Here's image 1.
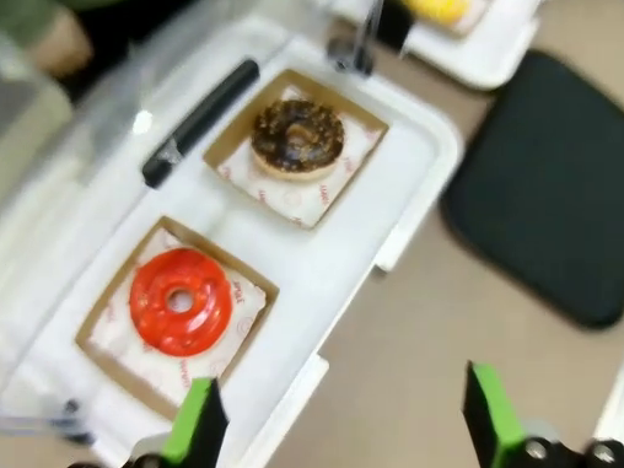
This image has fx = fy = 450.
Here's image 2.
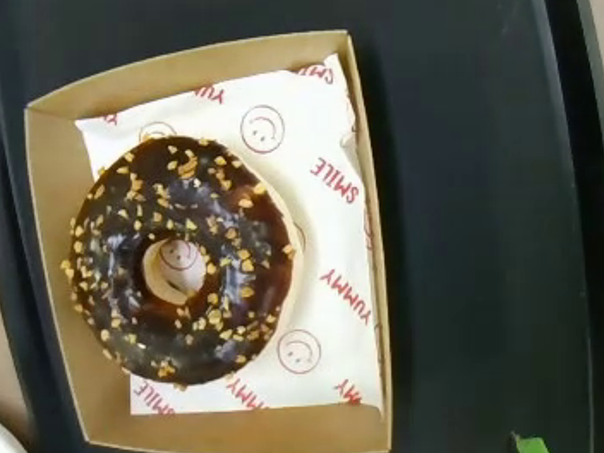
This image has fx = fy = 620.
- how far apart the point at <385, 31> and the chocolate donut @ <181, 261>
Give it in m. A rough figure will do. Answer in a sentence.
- The chocolate donut @ <181, 261> lies at a distance from the point at <385, 31> of about 0.12 m.
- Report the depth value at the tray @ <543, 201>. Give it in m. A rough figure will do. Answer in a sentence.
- The z-distance from the camera to the tray @ <543, 201> is 0.22 m.
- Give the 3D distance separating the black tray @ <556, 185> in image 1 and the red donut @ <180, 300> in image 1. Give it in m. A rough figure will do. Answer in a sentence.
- The distance of the black tray @ <556, 185> in image 1 from the red donut @ <180, 300> in image 1 is about 0.43 m.
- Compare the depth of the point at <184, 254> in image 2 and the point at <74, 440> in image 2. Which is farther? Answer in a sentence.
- Comparing the point at <184, 254> in image 2 with the point at <74, 440> in image 2, the object at greater depth is the point at <74, 440> in image 2.
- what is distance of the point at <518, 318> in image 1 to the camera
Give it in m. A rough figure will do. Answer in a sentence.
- The estimated depth of the point at <518, 318> in image 1 from the camera is 0.42 m.
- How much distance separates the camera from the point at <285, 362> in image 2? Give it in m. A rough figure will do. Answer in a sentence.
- The point at <285, 362> in image 2 appears at a camera distance of 0.25 m.
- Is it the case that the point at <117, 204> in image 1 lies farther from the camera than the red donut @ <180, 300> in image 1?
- No.
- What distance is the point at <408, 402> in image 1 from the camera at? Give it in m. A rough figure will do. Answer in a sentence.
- The camera is separated from the point at <408, 402> in image 1 by 0.38 m.
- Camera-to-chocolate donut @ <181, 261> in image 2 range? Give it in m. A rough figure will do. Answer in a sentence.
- The chocolate donut @ <181, 261> in image 2 sits 0.24 m from the camera.
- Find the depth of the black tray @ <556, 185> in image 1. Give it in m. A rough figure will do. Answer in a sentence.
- The distance from the camera to the black tray @ <556, 185> in image 1 is 0.47 m.
